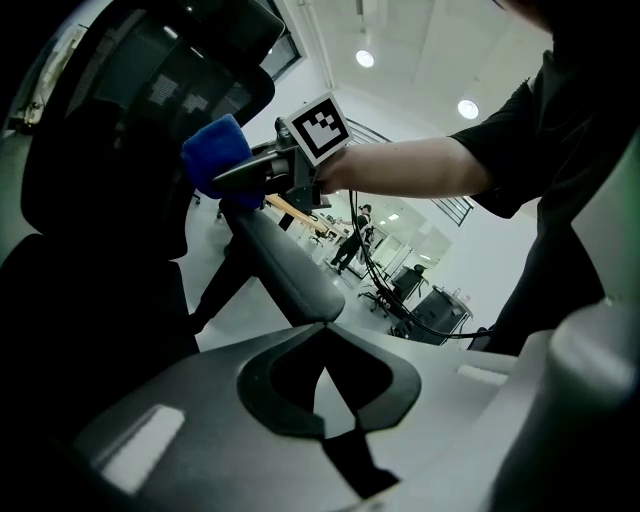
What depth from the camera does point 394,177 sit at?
19.1cm

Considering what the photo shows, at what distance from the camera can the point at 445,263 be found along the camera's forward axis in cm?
316.0

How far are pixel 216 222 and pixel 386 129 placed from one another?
15.777 feet

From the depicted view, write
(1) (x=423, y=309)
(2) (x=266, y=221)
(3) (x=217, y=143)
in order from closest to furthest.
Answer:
(3) (x=217, y=143) → (2) (x=266, y=221) → (1) (x=423, y=309)

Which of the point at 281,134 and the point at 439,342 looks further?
the point at 439,342

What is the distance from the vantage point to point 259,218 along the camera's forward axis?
0.218 m

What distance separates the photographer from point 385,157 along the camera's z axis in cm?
18.1

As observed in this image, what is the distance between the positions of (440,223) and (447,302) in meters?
2.770

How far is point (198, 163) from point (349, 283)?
3137mm

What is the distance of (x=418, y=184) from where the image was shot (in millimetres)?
188

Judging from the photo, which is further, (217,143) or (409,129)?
(409,129)

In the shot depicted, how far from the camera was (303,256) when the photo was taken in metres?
0.199

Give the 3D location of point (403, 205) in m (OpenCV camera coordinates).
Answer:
(2.256, -1.281, 3.818)

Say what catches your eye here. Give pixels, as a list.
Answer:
- grey armrest (291, 271)

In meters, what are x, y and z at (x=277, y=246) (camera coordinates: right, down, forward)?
(-0.054, -0.006, 0.177)

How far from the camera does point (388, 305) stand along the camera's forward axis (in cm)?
306.8

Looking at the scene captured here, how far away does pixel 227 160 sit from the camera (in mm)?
159

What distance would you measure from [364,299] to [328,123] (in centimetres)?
296.2
